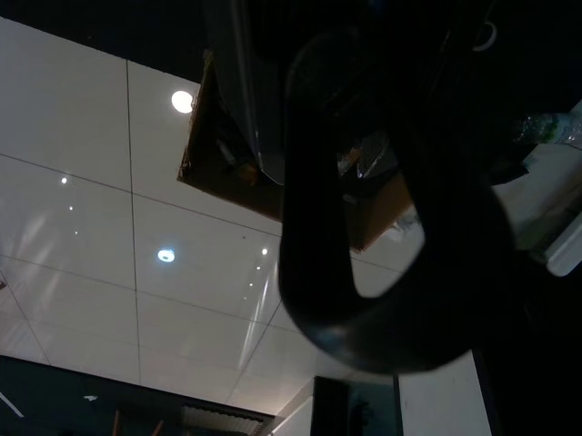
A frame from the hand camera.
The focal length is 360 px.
The nearer to the camera, of the point at [5, 124] and the point at [222, 163], is the point at [222, 163].
In camera coordinates, the point at [137, 205] has a depth of 97.2 cm.
The distance between the lens and the point at [556, 120] is 65.5 cm.
The camera sees the point at [24, 161] at a depth of 90.6 cm.
In the real scene, the point at [5, 124] and the point at [24, 161] are separated by 9.9 cm, point to point.
